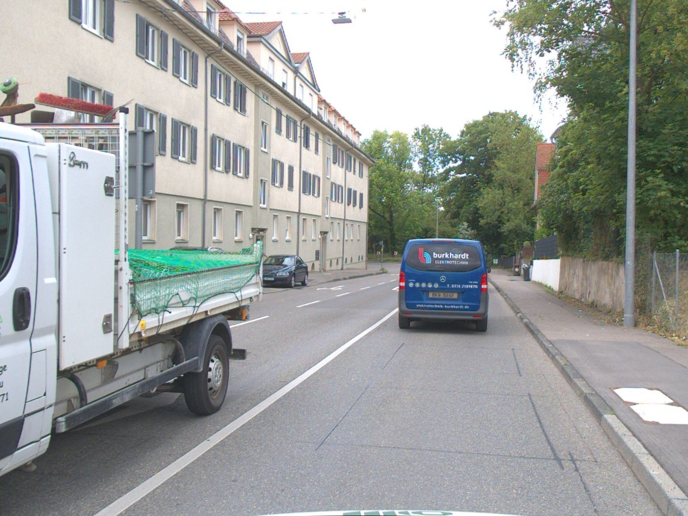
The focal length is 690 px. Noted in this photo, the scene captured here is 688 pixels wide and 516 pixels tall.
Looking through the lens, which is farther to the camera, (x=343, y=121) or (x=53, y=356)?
(x=343, y=121)

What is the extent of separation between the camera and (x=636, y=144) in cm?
1508

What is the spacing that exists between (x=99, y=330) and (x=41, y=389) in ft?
2.12

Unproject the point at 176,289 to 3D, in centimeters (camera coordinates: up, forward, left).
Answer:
(-24, 559, 134)

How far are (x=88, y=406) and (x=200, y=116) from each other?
24.9 metres

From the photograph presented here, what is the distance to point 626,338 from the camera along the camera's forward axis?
1234cm

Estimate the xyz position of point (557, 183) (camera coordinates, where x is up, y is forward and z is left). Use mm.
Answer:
(2634, 25527, -7890)

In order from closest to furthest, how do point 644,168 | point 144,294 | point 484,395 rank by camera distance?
point 144,294 → point 484,395 → point 644,168

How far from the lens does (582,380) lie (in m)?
8.11

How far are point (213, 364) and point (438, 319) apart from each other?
7.69 metres

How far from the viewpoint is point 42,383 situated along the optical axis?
3887 millimetres

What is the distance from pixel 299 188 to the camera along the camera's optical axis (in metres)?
44.8

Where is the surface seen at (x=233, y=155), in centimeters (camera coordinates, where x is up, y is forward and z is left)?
(459, 3254, 514)

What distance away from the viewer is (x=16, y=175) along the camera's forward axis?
381 cm

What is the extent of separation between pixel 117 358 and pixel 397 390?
11.4ft

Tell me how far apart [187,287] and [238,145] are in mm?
28180

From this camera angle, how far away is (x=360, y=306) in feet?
66.2

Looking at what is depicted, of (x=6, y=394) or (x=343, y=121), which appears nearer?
(x=6, y=394)

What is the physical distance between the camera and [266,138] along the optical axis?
37.3 meters

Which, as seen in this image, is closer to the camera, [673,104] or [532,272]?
[673,104]

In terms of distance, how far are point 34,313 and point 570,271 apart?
2520 cm

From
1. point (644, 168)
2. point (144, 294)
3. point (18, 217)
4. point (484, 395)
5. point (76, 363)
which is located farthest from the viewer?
point (644, 168)

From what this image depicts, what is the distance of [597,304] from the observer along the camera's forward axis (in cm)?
1911
